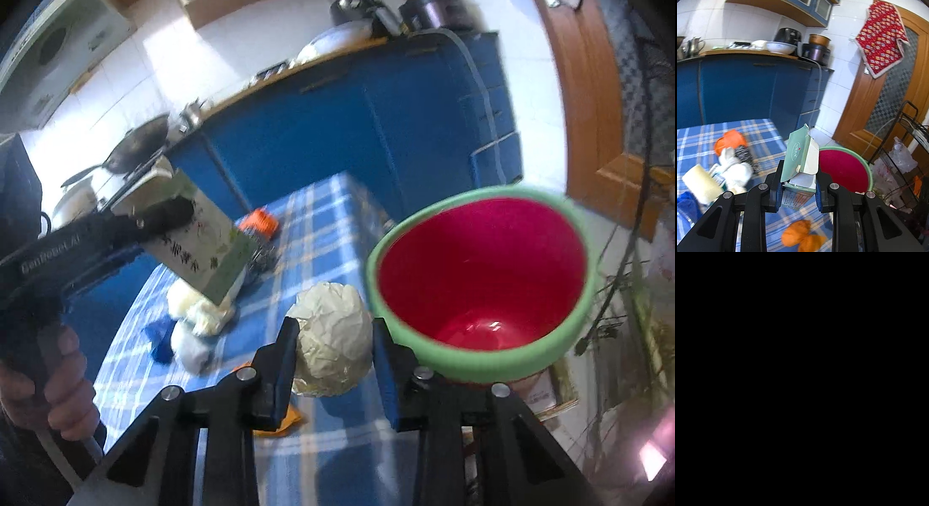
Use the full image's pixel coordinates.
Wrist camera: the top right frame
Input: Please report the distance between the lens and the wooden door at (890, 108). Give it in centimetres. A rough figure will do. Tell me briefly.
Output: The wooden door at (890, 108) lies at roughly 95 cm from the camera.
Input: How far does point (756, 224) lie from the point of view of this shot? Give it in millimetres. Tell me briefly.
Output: The depth of point (756, 224) is 38 mm.
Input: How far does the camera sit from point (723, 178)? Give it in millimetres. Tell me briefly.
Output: The estimated depth of point (723, 178) from the camera is 181 mm.
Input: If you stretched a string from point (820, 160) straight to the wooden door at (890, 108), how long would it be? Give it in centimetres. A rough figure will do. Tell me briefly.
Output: Straight-line distance, point (820, 160) to the wooden door at (890, 108): 100 cm.
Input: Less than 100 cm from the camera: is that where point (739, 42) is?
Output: yes
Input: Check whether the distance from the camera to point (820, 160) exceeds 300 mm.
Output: yes
